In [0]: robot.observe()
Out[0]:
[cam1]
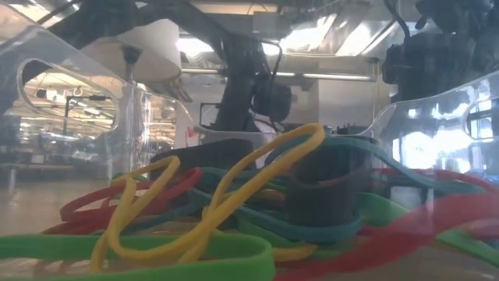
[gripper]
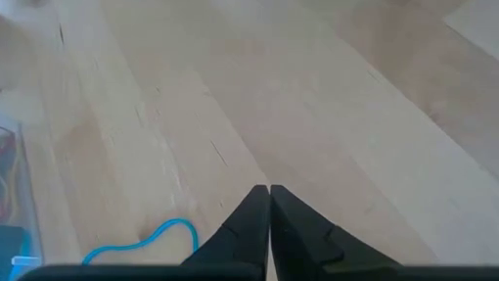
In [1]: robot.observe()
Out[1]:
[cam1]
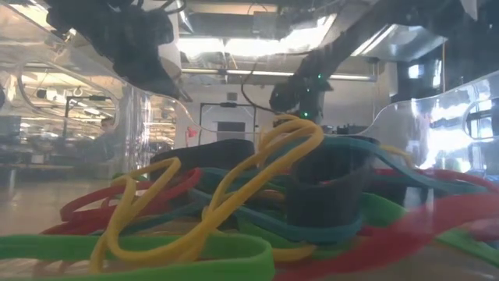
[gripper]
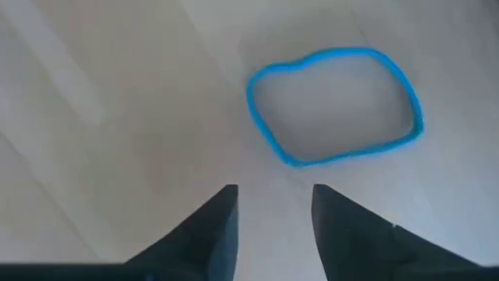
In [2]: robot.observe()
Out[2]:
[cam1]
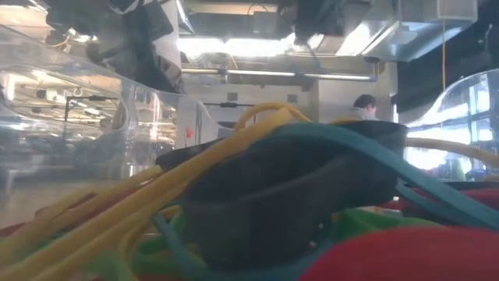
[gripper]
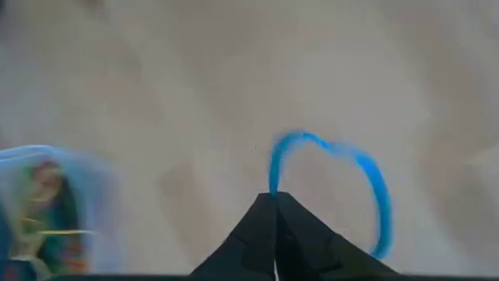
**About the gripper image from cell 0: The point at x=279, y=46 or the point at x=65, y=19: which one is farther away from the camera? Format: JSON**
{"answer": "point at x=65, y=19"}

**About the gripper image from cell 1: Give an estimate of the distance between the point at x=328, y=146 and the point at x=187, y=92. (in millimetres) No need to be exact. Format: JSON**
{"answer_mm": 62}

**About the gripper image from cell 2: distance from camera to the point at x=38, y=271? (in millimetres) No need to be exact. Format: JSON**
{"answer_mm": 344}

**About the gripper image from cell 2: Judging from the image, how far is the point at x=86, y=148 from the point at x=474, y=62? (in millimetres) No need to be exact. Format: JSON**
{"answer_mm": 389}

